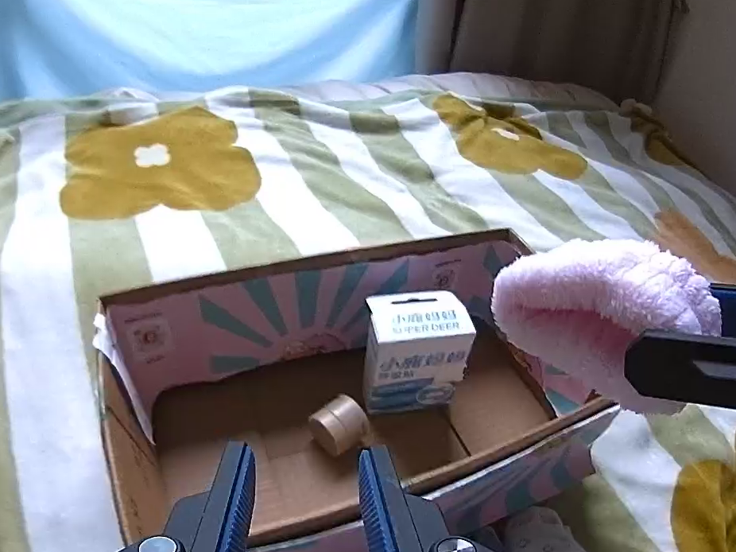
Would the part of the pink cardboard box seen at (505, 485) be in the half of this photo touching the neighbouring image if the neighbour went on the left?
no
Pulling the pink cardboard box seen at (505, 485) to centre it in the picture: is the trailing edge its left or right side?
right
